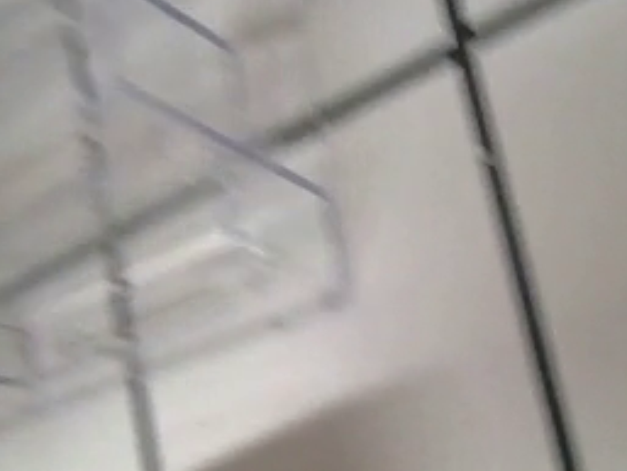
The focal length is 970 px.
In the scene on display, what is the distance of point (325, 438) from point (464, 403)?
3.2 cm

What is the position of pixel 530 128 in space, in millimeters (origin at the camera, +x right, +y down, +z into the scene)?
(38, -19, 171)

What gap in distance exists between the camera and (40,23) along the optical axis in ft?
0.865

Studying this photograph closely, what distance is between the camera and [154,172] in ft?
0.753

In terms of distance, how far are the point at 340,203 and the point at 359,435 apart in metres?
0.046

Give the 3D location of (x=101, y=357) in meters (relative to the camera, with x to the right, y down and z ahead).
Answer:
(-0.050, 0.029, 0.233)

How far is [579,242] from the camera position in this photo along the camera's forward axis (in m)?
0.162

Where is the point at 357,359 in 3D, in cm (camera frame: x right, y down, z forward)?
(0.9, 2.4, 18.7)

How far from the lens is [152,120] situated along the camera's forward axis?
0.232m

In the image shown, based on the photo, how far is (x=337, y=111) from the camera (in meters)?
0.199

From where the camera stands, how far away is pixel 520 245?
169 millimetres

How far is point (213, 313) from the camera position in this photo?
21.3 centimetres

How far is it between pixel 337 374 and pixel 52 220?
0.097m

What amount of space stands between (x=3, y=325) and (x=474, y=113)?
0.468ft

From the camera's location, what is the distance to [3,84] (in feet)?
0.887

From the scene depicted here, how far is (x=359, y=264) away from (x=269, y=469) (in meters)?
0.047

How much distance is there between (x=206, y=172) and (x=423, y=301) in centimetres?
6.4

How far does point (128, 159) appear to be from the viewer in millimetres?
236
